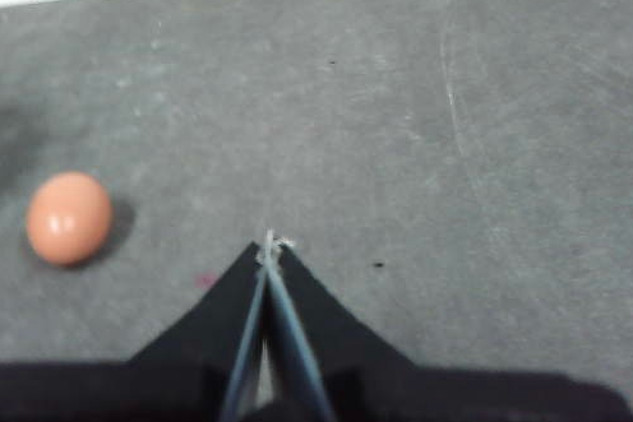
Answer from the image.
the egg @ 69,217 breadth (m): 0.04
